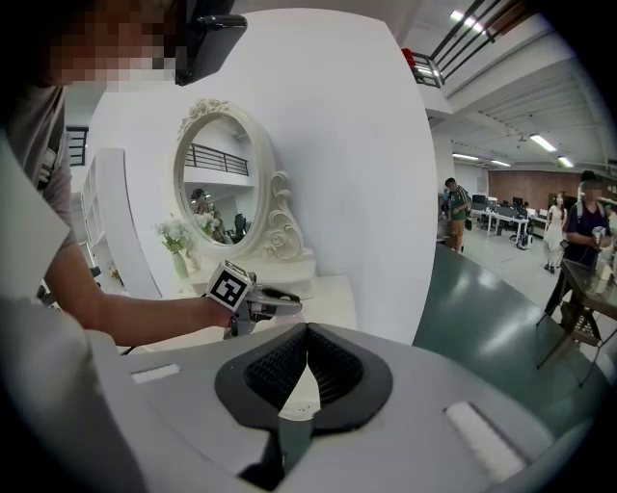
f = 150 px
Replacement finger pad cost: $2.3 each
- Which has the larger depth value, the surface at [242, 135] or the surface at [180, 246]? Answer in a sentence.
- Of the pair the surface at [242, 135] and the surface at [180, 246], the one farther out is the surface at [180, 246].
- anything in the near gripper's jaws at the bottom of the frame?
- I can't see any object held in the black jaws at the bottom.
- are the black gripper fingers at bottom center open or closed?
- They look mostly closed, with the tips meeting and a gap between them lower down.
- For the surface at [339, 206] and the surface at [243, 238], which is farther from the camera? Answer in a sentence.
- As for the surface at [339, 206] and the surface at [243, 238], the farther away is the surface at [243, 238].
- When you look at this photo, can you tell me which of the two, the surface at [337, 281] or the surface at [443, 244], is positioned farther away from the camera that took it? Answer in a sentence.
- Given the surface at [337, 281] and the surface at [443, 244], the farther one from the lens is the surface at [443, 244].
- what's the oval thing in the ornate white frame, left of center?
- A mirror
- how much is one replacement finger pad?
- $2.3
